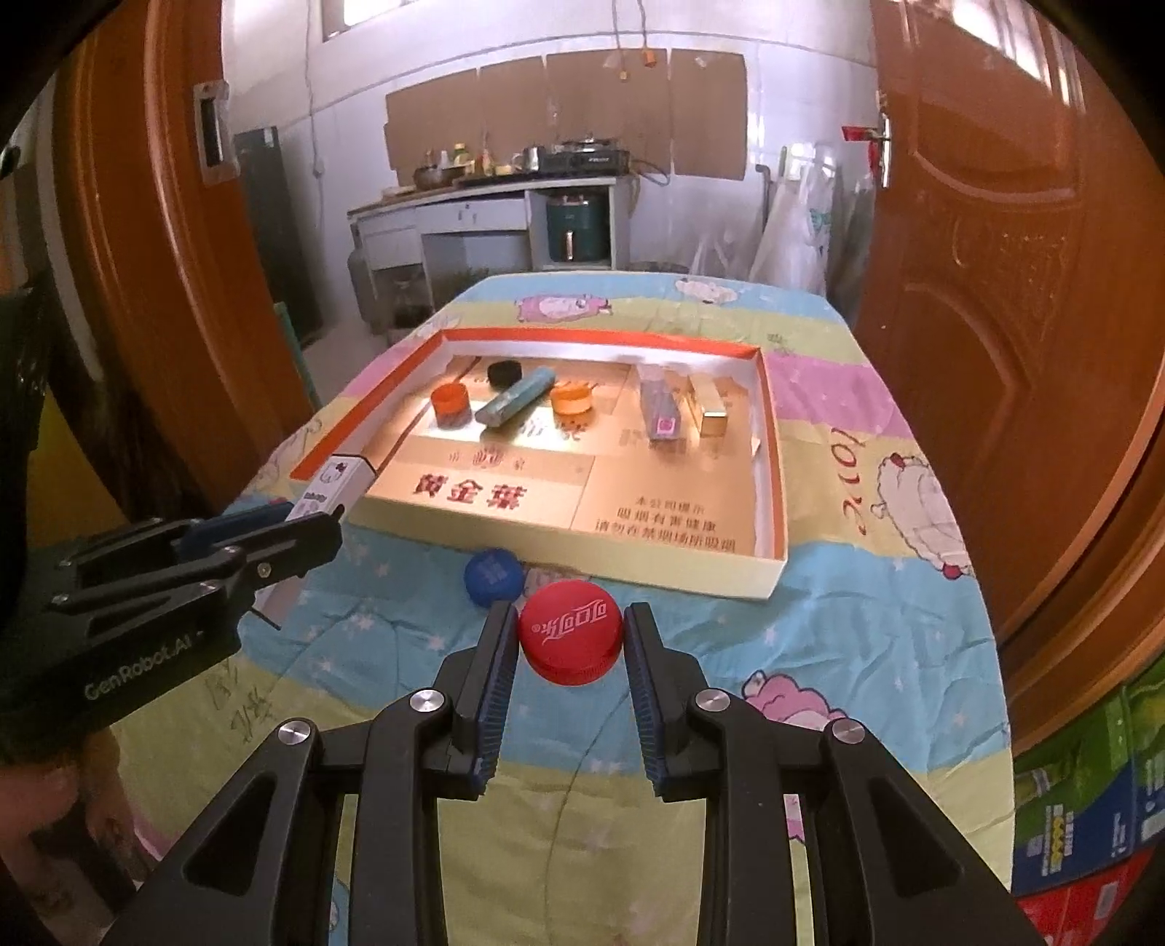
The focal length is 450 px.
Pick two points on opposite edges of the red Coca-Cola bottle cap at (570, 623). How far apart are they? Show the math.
Physical size ~ 3.1 cm
Opposite edges: (570, 579), (570, 686)
Size in the image = 686 - 579 = 107 px
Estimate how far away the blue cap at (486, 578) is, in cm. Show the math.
Physical size ~ 3.1 cm
Opposite edges: (464, 583), (525, 571)
Size in the image = sqrt((525 - 464)**2 + (583 - 571)**2) = 62 px
Distance from the camera = focal length * physical size / size in the image = 450 * 3.1 / 62 = 22.5 cm
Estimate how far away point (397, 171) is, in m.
1.809
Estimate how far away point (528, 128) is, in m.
1.574
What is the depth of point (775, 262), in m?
1.215
